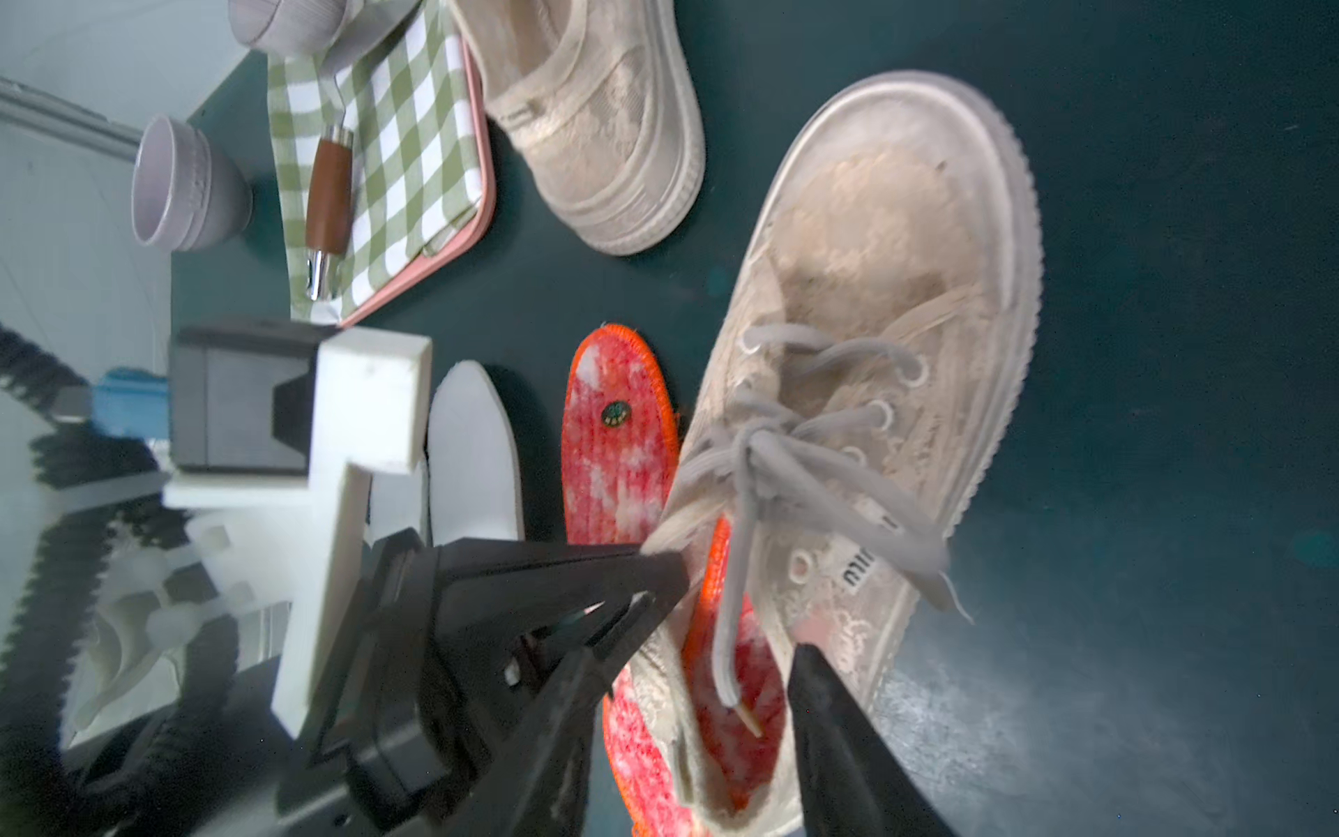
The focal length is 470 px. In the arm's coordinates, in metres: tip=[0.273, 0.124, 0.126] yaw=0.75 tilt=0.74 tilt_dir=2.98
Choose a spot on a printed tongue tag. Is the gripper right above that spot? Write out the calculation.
Printed tongue tag: pixel (853, 565)
Going straight down, the gripper lands at: (763, 611)
Offset right in the image ≈ 0.024 m
Offset up in the image ≈ 0.014 m
Image right, in the arm's axes = (cos(yaw), sin(yaw)) = (cos(0.75), sin(0.75)) = (0.732, 0.682)
Image up, in the arm's axes = (-sin(yaw), cos(yaw)) = (-0.682, 0.732)
Move = offset right × image right + offset up × image up = 0.024 × (0.732, 0.682) + 0.014 × (-0.682, 0.732) = (0.008, 0.027) m
Goal = tip + move = (0.273, 0.124) + (0.008, 0.027) = (0.281, 0.151) m
Distance to move = √(0.008² + 0.027²) = 0.028 m
Lined up (within 0.02 m)? 0.028 ≥ 0.02, so no
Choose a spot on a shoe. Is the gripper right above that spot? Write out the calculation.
Shoe: pixel (583, 71)
Going straight down, the gripper lands at: (763, 611)
Offset right in the image ≈ -0.067 m
Offset up in the image ≈ 0.181 m
Image right, in the arm's axes = (cos(yaw), sin(yaw)) = (cos(0.75), sin(0.75)) = (0.732, 0.682)
Image up, in the arm's axes = (-sin(yaw), cos(yaw)) = (-0.682, 0.732)
Move = offset right × image right + offset up × image up = -0.067 × (0.732, 0.682) + 0.181 × (-0.682, 0.732) = (-0.172, 0.087) m
Goal = tip + move = (0.273, 0.124) + (-0.172, 0.087) = (0.101, 0.211) m
Distance to move = √((-0.172)² + 0.087²) = 0.193 m
Lined up (within 0.02 m)? 0.193 ≥ 0.02, so no
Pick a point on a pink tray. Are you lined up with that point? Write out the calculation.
Pink tray: pixel (420, 268)
Going straight down, the gripper lands at: (763, 611)
Offset right in the image ≈ -0.258 m
Offset up in the image ≈ 0.163 m
Image right, in the arm's axes = (cos(yaw), sin(yaw)) = (cos(0.75), sin(0.75)) = (0.732, 0.682)
Image up, in the arm's axes = (-sin(yaw), cos(yaw)) = (-0.682, 0.732)
Move = offset right × image right + offset up × image up = -0.258 × (0.732, 0.682) + 0.163 × (-0.682, 0.732) = (-0.300, -0.057) m
Goal = tip + move = (0.273, 0.124) + (-0.300, -0.057) = (-0.027, 0.067) m
Distance to move = √((-0.300)² + (-0.057)²) = 0.305 m
Lined up (within 0.02 m)? 0.305 ≥ 0.02, so no
